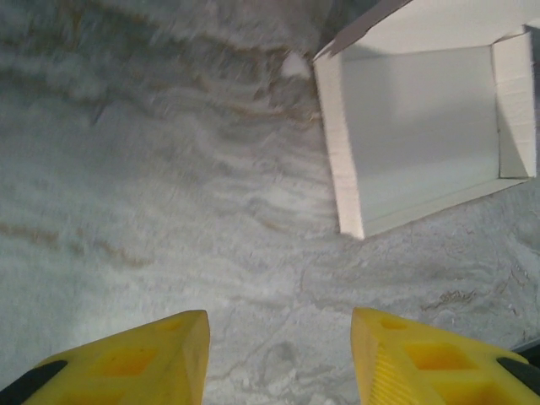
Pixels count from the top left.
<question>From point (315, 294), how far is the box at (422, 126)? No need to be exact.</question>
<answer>17cm.</answer>
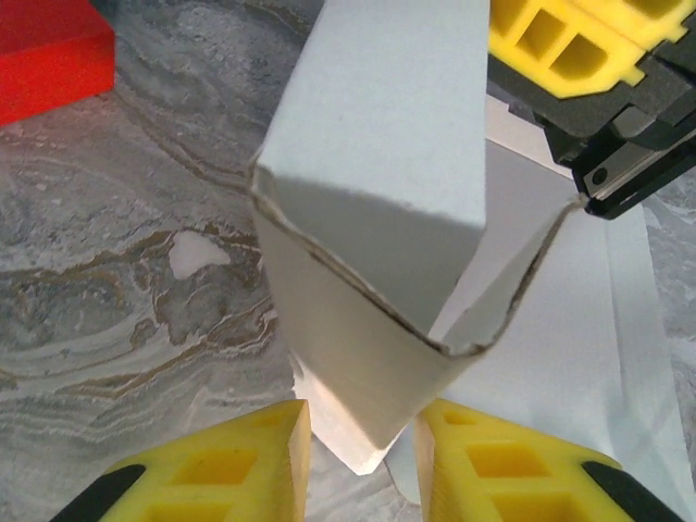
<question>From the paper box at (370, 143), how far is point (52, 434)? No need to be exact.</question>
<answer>13cm.</answer>
